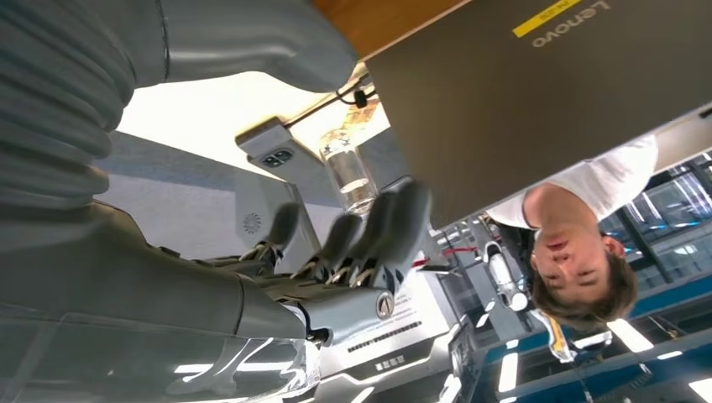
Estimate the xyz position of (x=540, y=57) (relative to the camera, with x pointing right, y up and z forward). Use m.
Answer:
(0.163, 0.131, 0.316)

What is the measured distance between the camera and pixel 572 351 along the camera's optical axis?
73.30 inches

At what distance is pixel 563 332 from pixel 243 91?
6.758 feet

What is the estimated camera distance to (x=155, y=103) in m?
0.395

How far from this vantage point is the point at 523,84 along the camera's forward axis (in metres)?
0.316

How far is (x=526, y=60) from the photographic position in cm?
32.2

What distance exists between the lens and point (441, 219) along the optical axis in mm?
318

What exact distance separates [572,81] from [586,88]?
14 mm

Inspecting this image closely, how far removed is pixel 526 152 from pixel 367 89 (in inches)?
11.24

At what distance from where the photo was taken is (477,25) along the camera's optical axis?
1.180 ft

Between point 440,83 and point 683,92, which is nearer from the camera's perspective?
point 683,92

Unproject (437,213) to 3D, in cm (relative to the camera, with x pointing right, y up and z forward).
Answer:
(7.4, -0.7, 32.1)

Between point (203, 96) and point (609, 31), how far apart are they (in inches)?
15.80

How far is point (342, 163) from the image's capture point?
604 millimetres

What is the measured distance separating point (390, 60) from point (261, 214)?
4.168ft

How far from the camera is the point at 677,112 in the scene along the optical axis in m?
0.250

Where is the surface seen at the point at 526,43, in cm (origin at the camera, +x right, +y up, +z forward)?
(15.6, 14.9, 32.7)

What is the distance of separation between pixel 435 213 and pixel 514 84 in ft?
0.444

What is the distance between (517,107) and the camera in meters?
0.312
